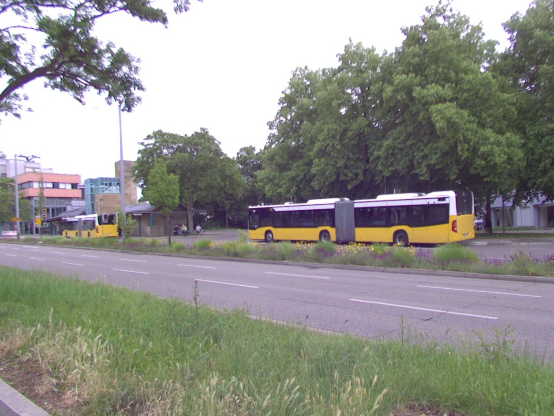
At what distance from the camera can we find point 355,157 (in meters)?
32.2

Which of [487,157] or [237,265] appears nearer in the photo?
[237,265]

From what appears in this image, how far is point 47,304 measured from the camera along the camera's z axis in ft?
25.4

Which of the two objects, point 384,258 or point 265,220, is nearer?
point 384,258

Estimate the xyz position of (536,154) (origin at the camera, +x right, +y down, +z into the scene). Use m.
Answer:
(15.52, -3.09, 25.78)

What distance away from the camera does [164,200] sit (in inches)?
1130

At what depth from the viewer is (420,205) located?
79.9 feet

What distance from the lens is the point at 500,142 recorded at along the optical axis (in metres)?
23.7

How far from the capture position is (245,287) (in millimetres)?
11492

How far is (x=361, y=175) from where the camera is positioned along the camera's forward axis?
31.8 m

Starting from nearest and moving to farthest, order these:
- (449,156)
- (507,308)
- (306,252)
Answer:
(507,308) → (306,252) → (449,156)

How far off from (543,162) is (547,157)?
1.11ft

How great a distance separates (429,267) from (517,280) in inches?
115

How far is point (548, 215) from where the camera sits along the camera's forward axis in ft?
173

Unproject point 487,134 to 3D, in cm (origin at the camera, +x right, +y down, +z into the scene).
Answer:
(1143, -385, 2355)

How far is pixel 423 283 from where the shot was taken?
38.9 feet

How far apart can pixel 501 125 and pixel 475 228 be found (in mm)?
6247

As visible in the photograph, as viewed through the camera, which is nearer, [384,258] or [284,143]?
[384,258]

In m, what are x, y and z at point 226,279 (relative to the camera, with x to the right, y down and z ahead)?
(-1.58, 2.18, 13.80)

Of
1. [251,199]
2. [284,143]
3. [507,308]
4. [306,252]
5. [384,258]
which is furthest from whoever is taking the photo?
[251,199]

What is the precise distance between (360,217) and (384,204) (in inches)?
93.9

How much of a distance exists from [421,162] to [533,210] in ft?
112

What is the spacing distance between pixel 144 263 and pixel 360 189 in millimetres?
18718
